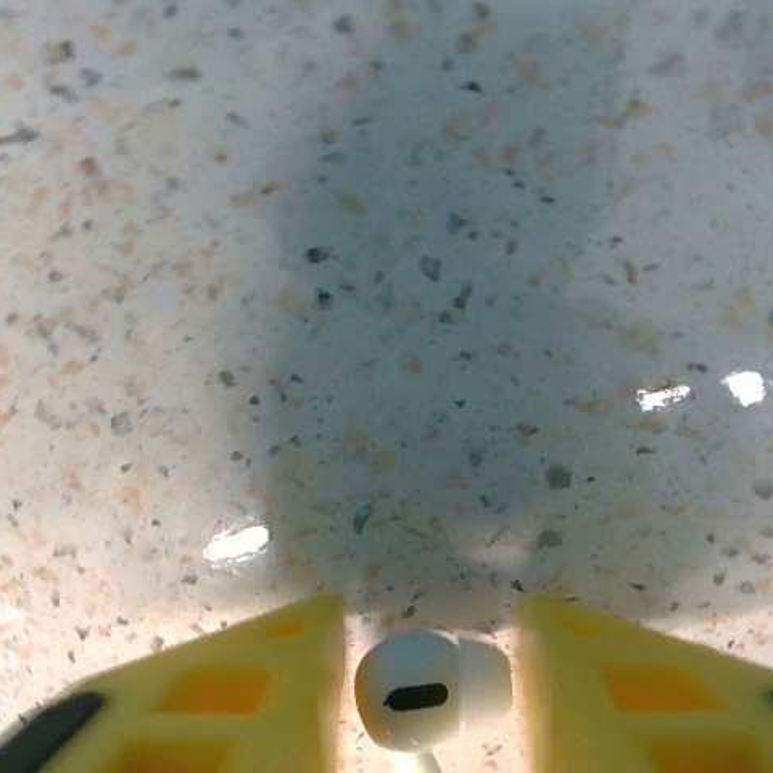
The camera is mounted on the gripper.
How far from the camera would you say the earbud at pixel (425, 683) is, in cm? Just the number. 8.6
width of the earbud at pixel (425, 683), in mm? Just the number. 15
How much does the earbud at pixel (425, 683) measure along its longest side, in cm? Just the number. 2.2
